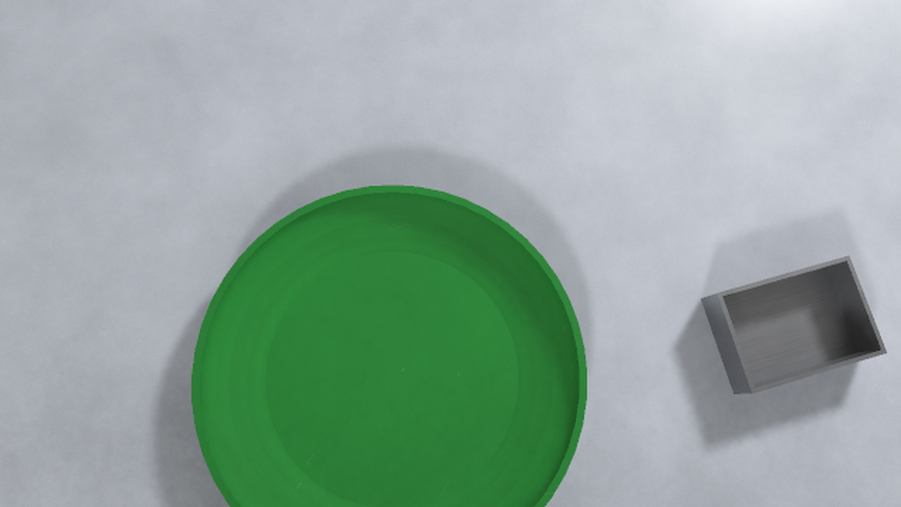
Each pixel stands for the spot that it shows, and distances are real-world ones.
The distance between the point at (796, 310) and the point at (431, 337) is 199mm.
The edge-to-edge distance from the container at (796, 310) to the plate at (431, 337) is 74mm.
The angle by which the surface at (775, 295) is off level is 0°.
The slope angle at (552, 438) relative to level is 30°.
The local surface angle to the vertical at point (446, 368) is 90°.
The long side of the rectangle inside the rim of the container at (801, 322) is 71mm.
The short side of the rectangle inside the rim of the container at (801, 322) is 48mm.
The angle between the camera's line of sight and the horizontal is 78°.
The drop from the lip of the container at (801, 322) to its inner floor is 19mm.
